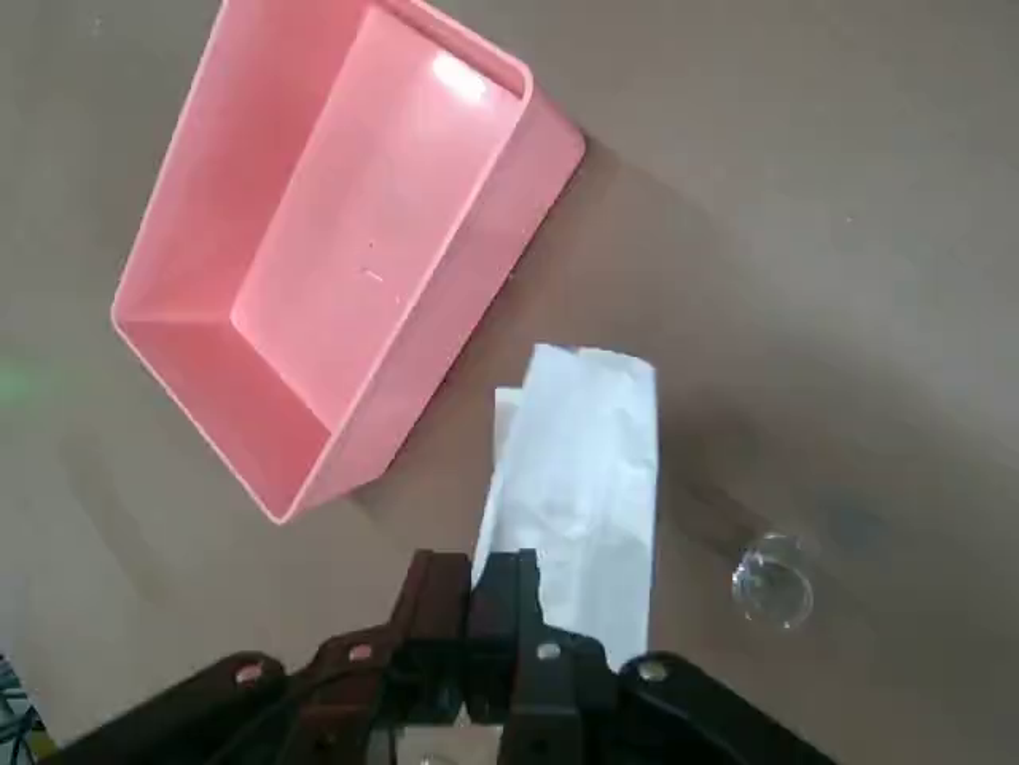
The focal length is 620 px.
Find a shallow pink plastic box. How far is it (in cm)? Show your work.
Position in the image: (366, 166)
Edge pixels: (170, 148), (467, 336)
Size in the image = sqrt((467 - 170)^2 + (336 - 148)^2) = 352 px
Actual size: about 25.0 cm
Distance from the camera = focal length * actual size / size in the image = 620 * 25.0 / 352 = 44.0 cm
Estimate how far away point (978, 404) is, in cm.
31.1
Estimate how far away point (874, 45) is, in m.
0.321
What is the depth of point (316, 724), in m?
0.084
